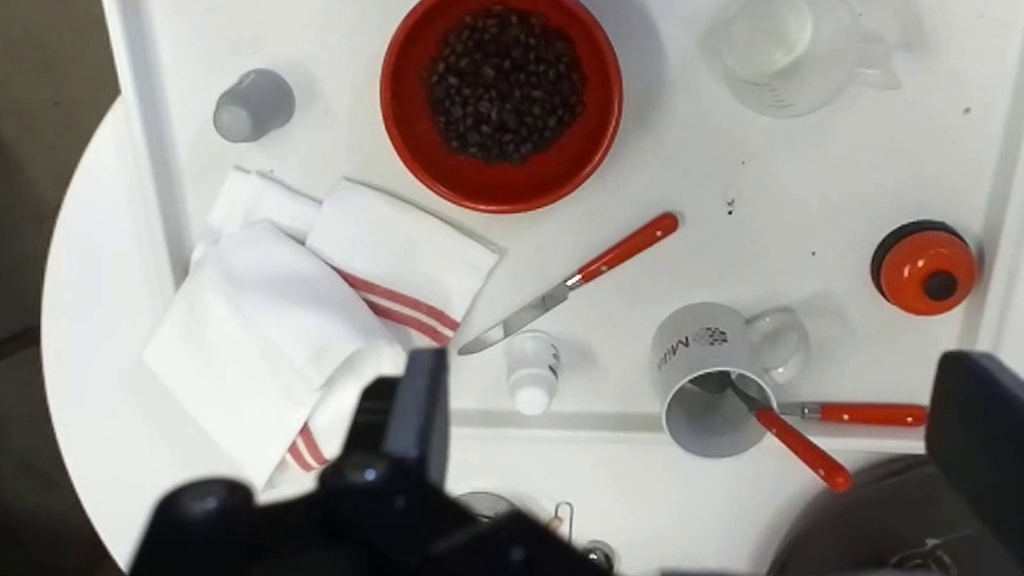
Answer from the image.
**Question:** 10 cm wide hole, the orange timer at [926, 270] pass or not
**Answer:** yes

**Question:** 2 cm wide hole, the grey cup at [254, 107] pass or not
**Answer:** no

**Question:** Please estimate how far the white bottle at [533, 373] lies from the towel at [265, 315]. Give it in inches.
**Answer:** 8.6 in

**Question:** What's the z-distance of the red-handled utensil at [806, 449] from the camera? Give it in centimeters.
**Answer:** 64.4 cm

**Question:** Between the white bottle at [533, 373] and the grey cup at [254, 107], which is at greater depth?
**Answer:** the white bottle

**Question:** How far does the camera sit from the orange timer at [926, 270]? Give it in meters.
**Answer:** 0.647 m

